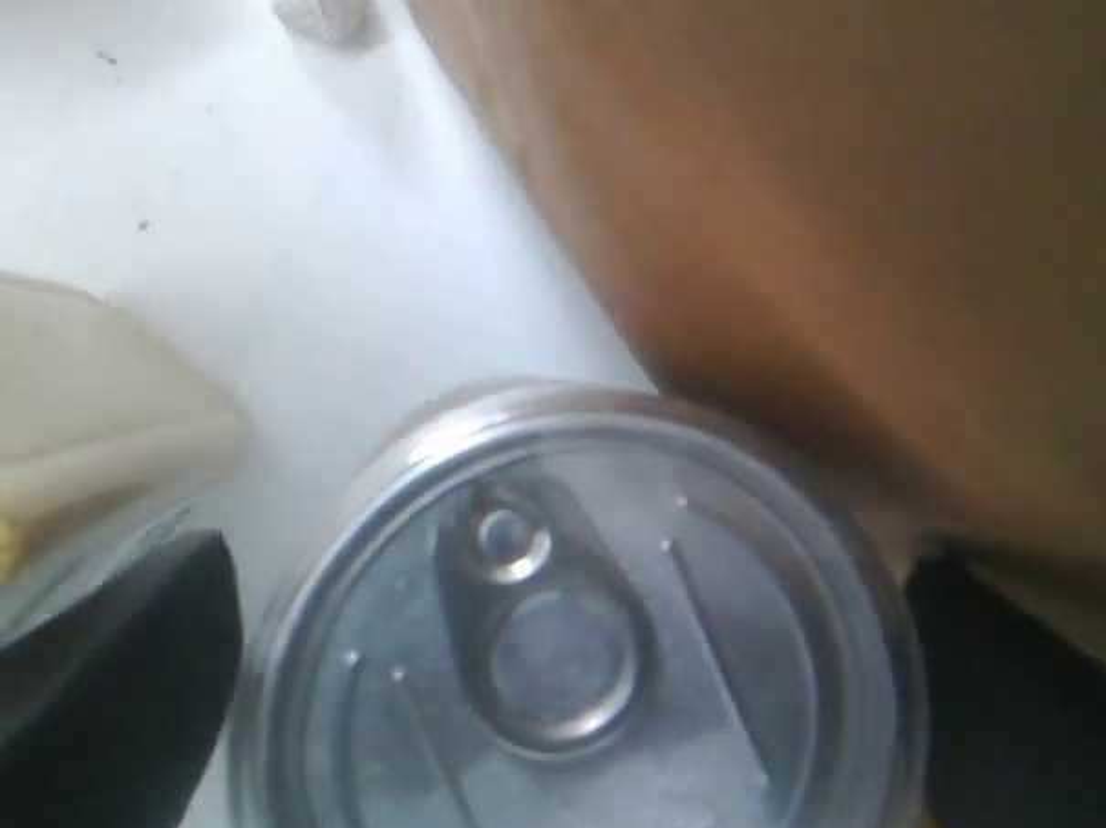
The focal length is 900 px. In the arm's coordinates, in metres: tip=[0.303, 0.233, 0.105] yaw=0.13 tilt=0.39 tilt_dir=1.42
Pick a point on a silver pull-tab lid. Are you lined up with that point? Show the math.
Silver pull-tab lid: pixel (585, 640)
Going straight down, the gripper lands at: (578, 637)
Error right in the picture: about -0.002 m
Error up in the picture: about 0.006 m
Picture right, in the arm's axes = (cos(yaw), sin(yaw)) = (cos(0.13), sin(0.13)) = (0.992, 0.130)
Picture up, in the arm's axes = (-sin(yaw), cos(yaw)) = (-0.130, 0.992)
Move = error right * picture right + error up * picture up = -0.002 * (0.992, 0.130) + 0.006 * (-0.130, 0.992) = (-0.003, 0.006) m
Goal = tip + move = (0.303, 0.233) + (-0.003, 0.006) = (0.300, 0.239) m
Distance to move = sqrt((-0.003)^2 + 0.006^2) = 0.007 m
Lined up (within 0.02 m)? 0.007 < 0.02, so yes
